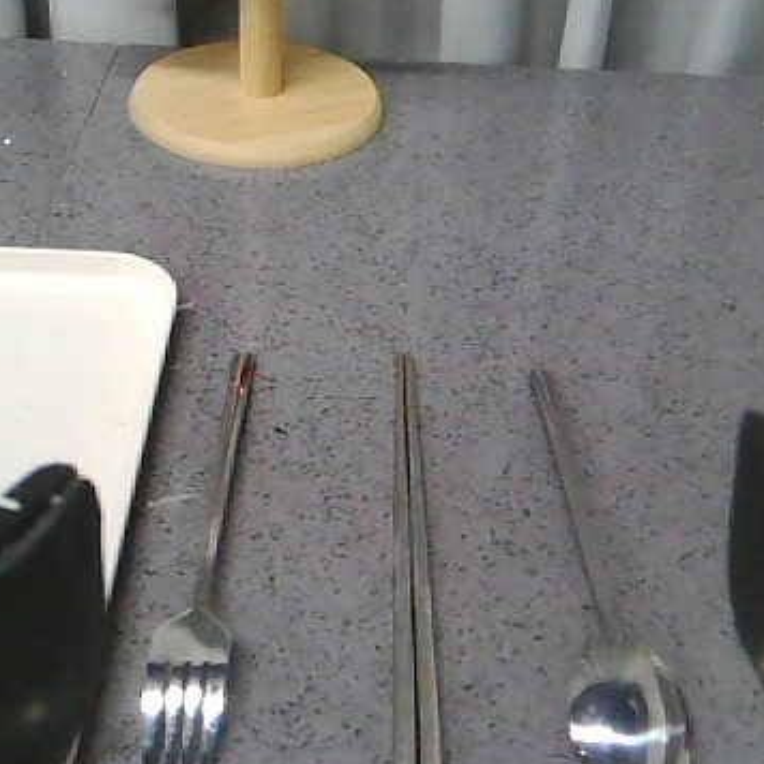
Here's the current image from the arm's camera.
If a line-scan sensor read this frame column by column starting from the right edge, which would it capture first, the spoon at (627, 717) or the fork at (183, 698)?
The spoon
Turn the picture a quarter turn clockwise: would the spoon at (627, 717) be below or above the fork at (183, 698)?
Below
